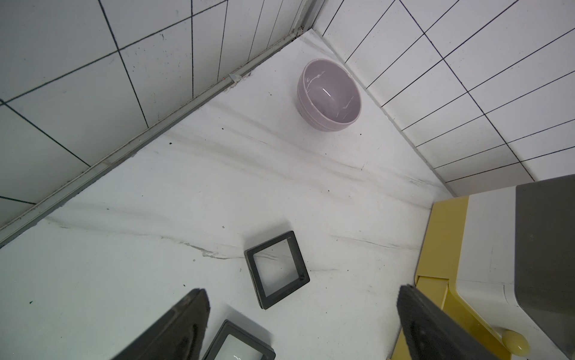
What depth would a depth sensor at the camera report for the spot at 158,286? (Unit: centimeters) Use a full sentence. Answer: The distance from the camera to the spot at 158,286 comes out to 21.8 cm.
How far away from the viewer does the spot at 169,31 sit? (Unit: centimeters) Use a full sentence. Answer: The picture puts the spot at 169,31 at a depth of 20.6 cm.
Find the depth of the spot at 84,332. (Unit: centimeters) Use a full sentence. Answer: The spot at 84,332 has a depth from the camera of 18.6 cm.
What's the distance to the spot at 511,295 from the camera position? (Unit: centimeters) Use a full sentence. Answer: Measured from the camera, the spot at 511,295 is 26.2 cm away.
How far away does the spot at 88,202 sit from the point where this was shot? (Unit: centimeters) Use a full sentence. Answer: Measured from the camera, the spot at 88,202 is 21.0 cm away.
